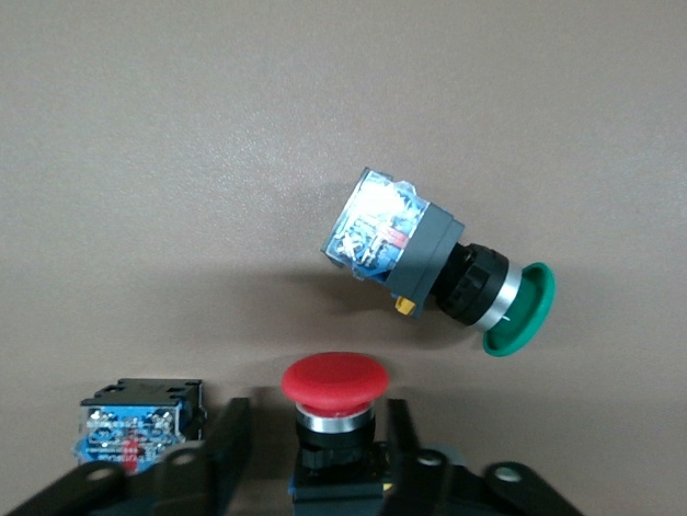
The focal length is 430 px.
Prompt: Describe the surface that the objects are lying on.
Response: They are on a plain, smooth greyish-beige surface.

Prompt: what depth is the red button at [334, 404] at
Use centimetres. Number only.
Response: 14.2

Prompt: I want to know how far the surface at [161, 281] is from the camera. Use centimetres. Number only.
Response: 17.0

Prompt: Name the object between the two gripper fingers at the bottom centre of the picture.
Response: It is a push button with a red mushroom-shaped head.

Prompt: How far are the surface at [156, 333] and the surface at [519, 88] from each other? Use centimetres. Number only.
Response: 17.8

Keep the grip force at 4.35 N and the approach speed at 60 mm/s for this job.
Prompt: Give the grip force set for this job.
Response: 4.35 N

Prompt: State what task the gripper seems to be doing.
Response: Grasping a push-button switch.

